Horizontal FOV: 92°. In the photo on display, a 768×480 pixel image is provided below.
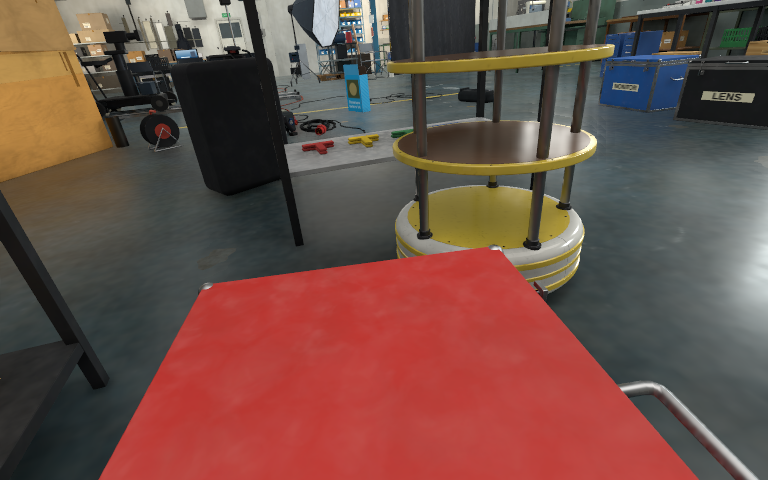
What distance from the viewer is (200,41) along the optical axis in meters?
14.272

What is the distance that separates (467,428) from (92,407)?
1004 millimetres

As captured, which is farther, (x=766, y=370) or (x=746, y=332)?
(x=746, y=332)

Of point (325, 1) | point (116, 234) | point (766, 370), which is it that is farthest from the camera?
point (325, 1)

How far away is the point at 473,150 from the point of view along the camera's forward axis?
1007 millimetres

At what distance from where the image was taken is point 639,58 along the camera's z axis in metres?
3.410

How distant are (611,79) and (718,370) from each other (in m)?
3.728

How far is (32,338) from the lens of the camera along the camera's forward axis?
45.06 inches

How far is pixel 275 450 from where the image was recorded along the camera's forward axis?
0.285m

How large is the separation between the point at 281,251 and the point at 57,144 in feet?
10.763

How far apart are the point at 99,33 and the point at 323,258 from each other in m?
16.082

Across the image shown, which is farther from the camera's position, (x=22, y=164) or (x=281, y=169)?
(x=22, y=164)

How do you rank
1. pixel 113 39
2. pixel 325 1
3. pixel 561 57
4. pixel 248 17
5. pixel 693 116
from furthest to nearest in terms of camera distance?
pixel 325 1 > pixel 113 39 > pixel 693 116 > pixel 248 17 > pixel 561 57

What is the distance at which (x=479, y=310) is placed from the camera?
0.413 meters

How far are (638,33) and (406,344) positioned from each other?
6514 mm

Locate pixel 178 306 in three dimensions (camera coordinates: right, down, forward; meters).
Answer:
(-0.684, 0.221, 1.236)

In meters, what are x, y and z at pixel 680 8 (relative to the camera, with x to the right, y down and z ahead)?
(3.584, -2.798, 4.488)

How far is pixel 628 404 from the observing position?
0.296 m

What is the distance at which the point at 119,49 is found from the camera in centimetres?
586.3

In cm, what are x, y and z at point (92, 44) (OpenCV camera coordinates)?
(-1019.3, -683.6, 1298.3)

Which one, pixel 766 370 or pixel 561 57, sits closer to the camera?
pixel 561 57

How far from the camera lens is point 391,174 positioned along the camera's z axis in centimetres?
233.8

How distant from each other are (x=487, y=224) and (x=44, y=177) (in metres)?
3.593
